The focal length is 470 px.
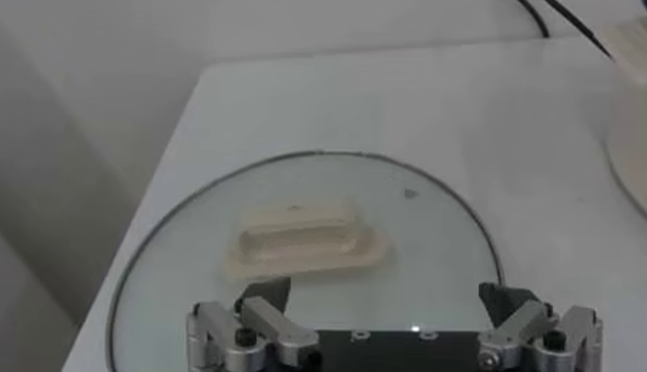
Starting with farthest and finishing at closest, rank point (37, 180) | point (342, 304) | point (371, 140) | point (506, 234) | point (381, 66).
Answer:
point (37, 180) > point (381, 66) > point (371, 140) > point (506, 234) > point (342, 304)

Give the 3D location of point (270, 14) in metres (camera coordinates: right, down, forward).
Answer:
(-0.065, -0.211, 0.581)

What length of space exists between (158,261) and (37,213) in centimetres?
47.4

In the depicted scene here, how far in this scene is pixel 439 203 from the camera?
39.1cm

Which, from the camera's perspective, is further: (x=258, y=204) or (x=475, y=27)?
(x=475, y=27)

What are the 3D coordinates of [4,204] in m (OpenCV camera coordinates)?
(-0.470, 0.027, 0.730)

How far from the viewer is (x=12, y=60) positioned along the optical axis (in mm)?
595

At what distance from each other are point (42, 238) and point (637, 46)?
829 mm

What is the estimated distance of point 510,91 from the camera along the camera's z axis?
0.509 m

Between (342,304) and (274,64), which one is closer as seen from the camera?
(342,304)

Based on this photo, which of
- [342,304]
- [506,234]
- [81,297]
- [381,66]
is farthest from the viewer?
[81,297]

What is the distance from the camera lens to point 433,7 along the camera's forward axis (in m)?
0.575

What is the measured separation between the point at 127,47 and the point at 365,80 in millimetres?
298

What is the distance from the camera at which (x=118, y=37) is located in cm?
58.7

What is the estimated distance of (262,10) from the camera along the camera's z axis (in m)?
0.577

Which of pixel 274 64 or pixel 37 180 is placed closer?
pixel 274 64

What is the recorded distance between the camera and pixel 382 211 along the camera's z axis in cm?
39.0

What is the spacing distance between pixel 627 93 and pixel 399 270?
0.244 m

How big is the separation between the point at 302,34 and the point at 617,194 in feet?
1.330

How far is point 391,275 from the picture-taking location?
34.3 centimetres

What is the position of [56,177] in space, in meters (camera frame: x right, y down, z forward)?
(-0.381, -0.013, 0.700)

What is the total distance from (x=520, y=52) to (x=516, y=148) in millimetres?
202

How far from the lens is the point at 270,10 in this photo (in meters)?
0.577
